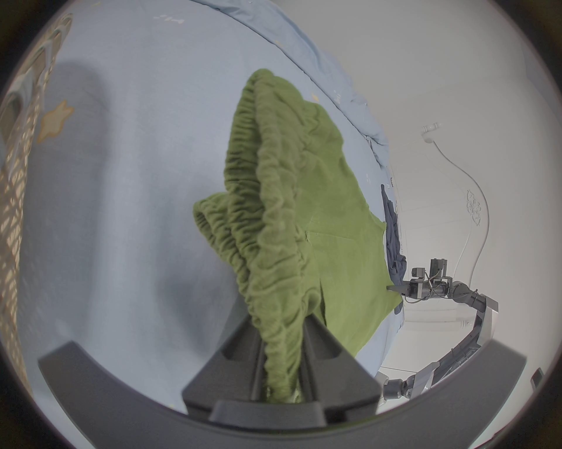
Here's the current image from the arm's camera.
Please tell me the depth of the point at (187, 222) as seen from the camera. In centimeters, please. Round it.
9
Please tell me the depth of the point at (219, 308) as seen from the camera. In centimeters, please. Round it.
9
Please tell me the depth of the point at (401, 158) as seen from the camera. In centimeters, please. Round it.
94
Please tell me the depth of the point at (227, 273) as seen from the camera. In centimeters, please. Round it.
10
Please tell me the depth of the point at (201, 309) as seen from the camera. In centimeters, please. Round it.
8
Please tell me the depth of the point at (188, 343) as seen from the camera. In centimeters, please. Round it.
7
